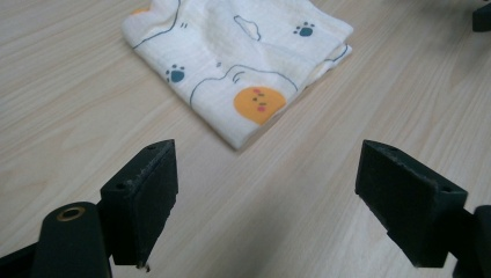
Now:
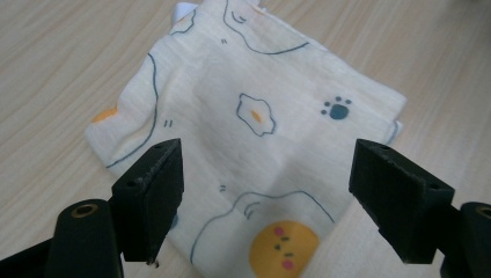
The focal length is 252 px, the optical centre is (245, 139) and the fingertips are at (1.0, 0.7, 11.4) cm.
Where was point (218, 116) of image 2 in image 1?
[220, 19]
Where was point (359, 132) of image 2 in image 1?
[319, 43]
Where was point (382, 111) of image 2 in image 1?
[336, 33]
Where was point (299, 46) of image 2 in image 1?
out of view
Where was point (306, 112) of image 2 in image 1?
[283, 31]
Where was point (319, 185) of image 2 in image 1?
[287, 66]
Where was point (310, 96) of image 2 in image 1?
[287, 23]
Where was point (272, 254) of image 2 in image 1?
[251, 102]
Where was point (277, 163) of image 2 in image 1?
[260, 54]
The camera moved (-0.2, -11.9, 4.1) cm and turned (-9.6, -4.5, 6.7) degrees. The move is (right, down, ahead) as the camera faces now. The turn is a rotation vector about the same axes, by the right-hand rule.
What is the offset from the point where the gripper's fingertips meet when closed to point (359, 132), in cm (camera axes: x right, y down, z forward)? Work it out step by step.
Match in image 1: (319, 43)
Lens distortion: small
With the camera's turn undone = (319, 43) rotated by (9.6, 4.5, -6.7) degrees = (333, -23)
Parallax in y = -23 − 132 = -155 px
Pixels from centre = -23 − 139 = -162 px
Depth = (focal length × move down − pixels from centre × move ahead) / parallax = (252 × (-11.9) − (-162) × 4.1) / (-155) = (-2998.8 − (-664.2)) / (-155) = -2334.6 / (-155) = 15.1 cm
Right of the camera = (x − centre x) × depth / focal length = (359 − 245) × 15.1 / 252 = 6.8 cm
Down from the camera = (y − centre y) × depth / focal length = (132 − 139) × 15.1 / 252 = -0.4 cm
From the fingertips = (right, down, depth) − fingertips = (6.8, -0.4, 15.1) − (1.0, 0.7, 11.4) = (5.8, -1.1, 3.7) cm
Between the fingers? no
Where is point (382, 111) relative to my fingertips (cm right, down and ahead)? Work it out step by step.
Match in image 1: (336, 33)
Lens distortion: small
With the camera's turn undone = (336, 33) rotated by (9.6, 4.5, -6.7) degrees = (352, -39)
Parallax in y = -39 − 111 = -150 px
Pixels from centre = -39 − 139 = -178 px
Depth = (focal length × move down − pixels from centre × move ahead) / parallax = (252 × (-11.9) − (-178) × 4.1) / (-150) = (-2998.8 − (-729.8)) / (-150) = -2269 / (-150) = 15.1 cm
Right of the camera = (x − centre x) × depth / focal length = (382 − 245) × 15.1 / 252 = 8.2 cm
Down from the camera = (y − centre y) × depth / focal length = (111 − 139) × 15.1 / 252 = -1.7 cm
From the fingertips = (right, down, depth) − fingertips = (8.2, -1.7, 15.1) − (1.0, 0.7, 11.4) = (7.2, -2.4, 3.7) cm
Between the fingers? no
